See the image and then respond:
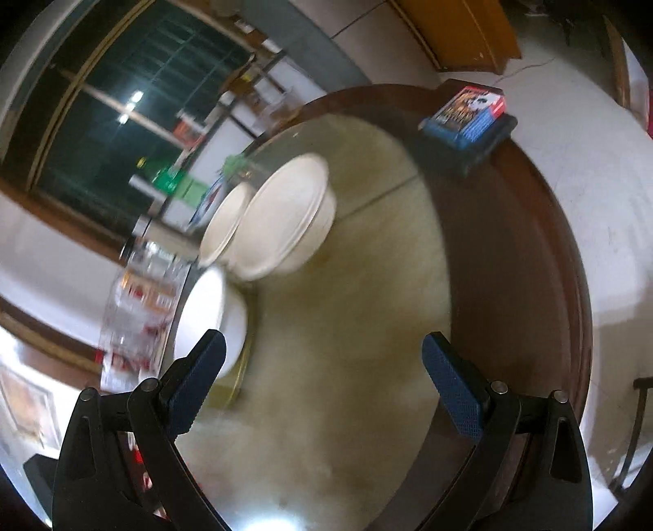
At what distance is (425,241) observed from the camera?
207 millimetres

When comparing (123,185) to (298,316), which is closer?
(298,316)

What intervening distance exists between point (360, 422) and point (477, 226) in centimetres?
18.8

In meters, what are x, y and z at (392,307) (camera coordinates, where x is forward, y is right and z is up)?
(0.205, 0.058, -0.035)

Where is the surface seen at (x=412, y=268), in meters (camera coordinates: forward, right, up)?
(0.206, 0.076, -0.002)

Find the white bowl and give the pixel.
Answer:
[212, 323]

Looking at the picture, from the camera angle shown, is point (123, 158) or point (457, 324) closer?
point (457, 324)

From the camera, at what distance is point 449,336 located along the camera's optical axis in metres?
0.162

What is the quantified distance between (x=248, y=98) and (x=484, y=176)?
1.359 metres

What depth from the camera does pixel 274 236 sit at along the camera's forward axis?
0.308 meters

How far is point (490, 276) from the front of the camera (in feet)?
0.515

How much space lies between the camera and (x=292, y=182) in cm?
29.1

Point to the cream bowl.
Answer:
[286,220]

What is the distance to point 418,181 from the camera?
0.238 m

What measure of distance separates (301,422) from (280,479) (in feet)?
0.260

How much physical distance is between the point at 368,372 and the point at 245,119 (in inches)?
62.42

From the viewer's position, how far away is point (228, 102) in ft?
3.955

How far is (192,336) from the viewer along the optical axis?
0.303 m

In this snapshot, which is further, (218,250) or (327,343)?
(218,250)
